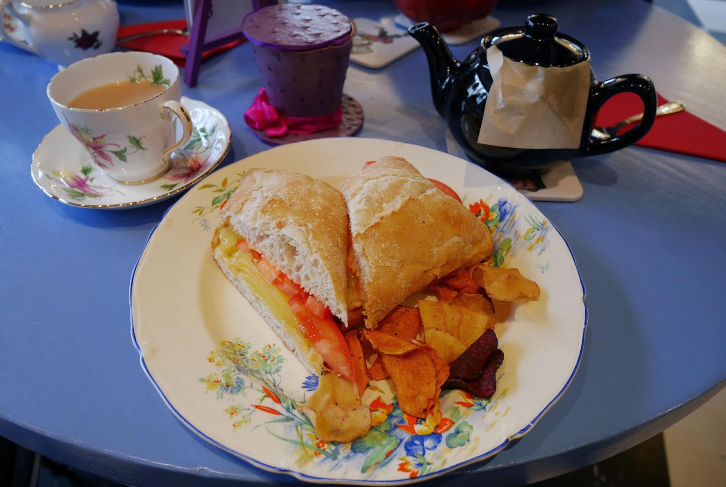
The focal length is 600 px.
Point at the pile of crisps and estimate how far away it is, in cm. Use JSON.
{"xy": [424, 359], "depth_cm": 31.4}
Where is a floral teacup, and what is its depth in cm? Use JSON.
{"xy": [127, 125], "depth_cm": 40.2}
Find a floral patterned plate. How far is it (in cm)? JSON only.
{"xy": [107, 192], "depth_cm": 41.6}
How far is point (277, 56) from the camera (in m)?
0.44
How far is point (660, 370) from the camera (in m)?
0.33
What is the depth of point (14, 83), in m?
0.54
